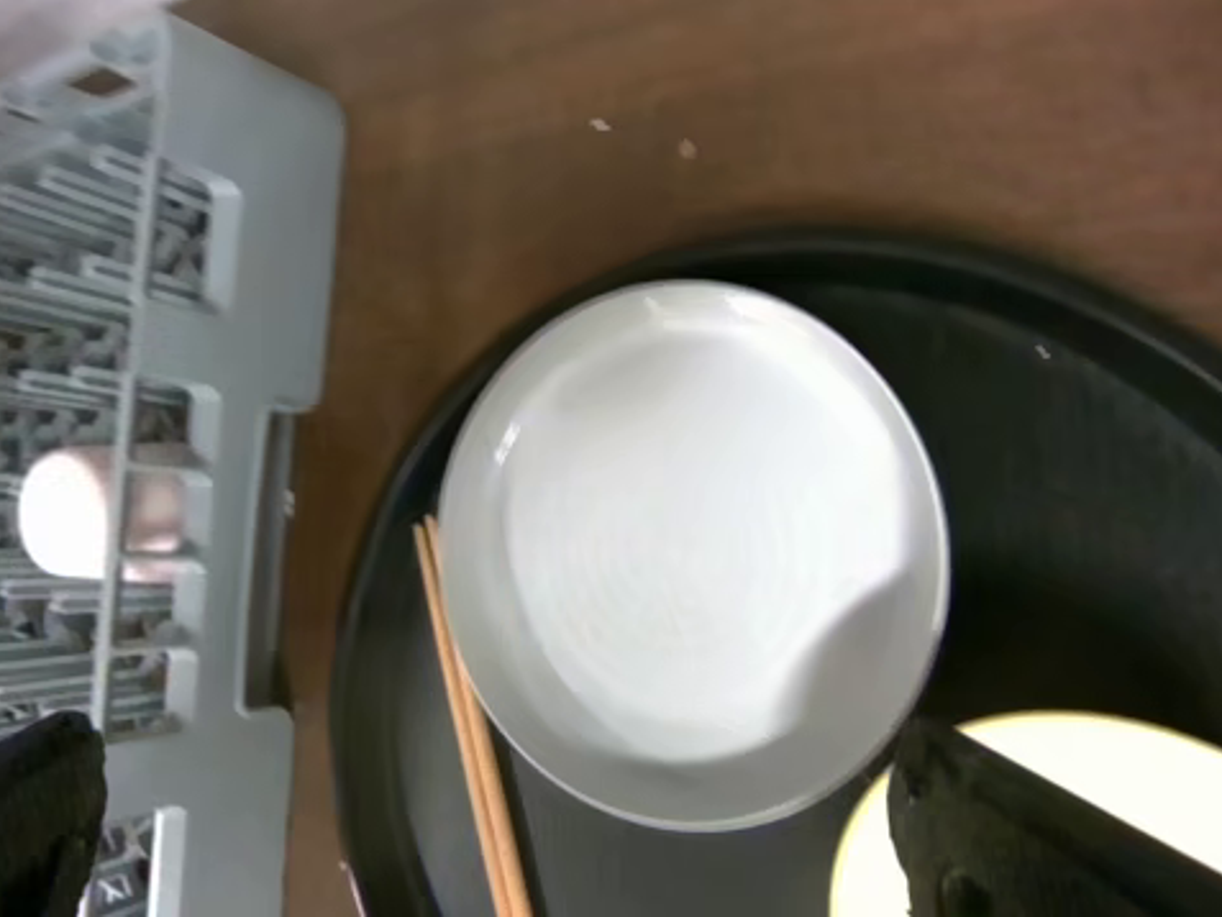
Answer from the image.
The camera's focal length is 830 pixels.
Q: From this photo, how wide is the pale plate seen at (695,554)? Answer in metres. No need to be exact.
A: Approx. 0.18 metres
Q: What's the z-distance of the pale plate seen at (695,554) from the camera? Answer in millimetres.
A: Approx. 298 millimetres
